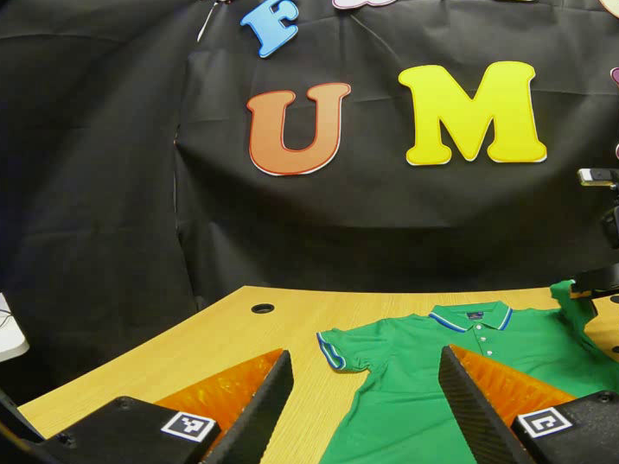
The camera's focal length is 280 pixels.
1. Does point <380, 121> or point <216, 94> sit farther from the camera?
Point <216, 94>
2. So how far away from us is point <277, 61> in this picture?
27 inches
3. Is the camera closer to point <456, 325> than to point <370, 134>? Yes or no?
Yes
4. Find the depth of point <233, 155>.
30 inches
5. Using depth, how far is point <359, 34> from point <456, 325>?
33 inches
